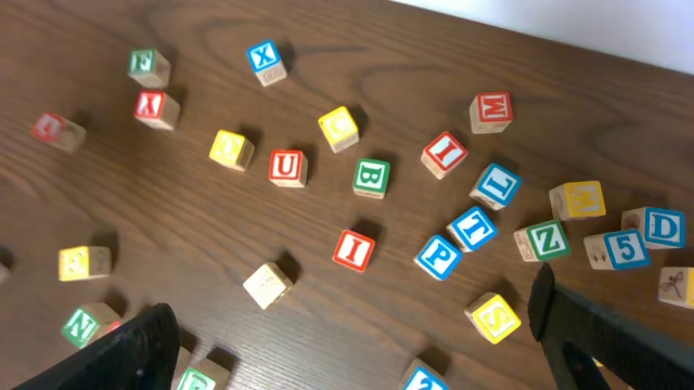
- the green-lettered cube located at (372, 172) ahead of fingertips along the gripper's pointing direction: 23 centimeters
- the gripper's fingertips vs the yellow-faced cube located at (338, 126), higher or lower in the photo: lower
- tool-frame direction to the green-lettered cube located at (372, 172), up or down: down
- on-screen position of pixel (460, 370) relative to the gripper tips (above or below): below
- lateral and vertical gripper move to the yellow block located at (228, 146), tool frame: 12 centimeters to the left and 3 centimeters down
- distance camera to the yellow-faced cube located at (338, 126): 34 centimeters
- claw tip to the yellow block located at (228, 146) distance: 29 centimeters
